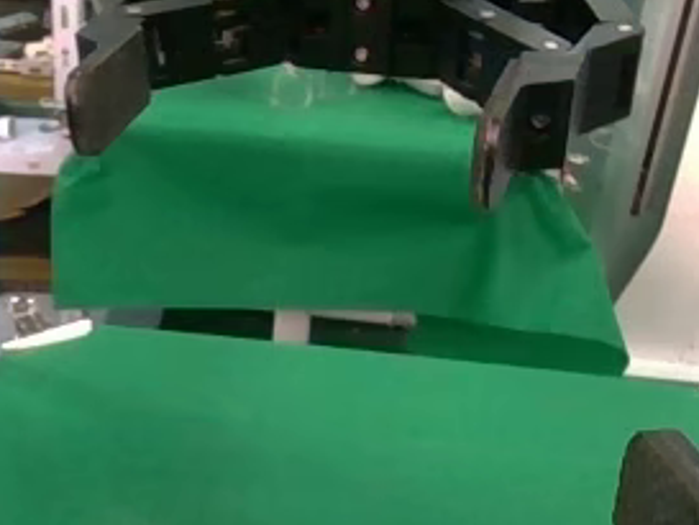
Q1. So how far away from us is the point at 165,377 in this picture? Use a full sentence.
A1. In this image, the depth of the point at 165,377 is roughly 84 cm.

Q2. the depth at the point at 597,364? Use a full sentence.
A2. Relative to the camera, the point at 597,364 sits at a depth of 143 cm.

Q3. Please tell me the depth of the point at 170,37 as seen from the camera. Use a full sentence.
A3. The depth of the point at 170,37 is 33 cm.

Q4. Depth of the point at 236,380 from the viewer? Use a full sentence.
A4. The point at 236,380 is at a depth of 85 cm.

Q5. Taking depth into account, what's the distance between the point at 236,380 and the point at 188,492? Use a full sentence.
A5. Taking depth into account, the point at 236,380 and the point at 188,492 are 14 cm apart.

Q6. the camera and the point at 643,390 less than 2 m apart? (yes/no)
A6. yes

